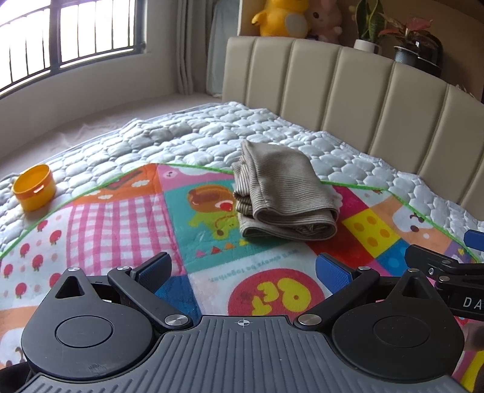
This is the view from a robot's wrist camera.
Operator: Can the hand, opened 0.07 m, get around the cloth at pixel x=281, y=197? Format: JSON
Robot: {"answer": false}
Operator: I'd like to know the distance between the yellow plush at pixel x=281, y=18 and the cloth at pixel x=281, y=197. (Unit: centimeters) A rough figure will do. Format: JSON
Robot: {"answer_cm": 96}
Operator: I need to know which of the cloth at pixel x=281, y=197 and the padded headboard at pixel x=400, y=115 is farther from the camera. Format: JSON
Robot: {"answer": "padded headboard"}
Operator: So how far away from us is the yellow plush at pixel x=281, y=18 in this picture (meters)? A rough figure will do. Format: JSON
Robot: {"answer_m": 0.80}
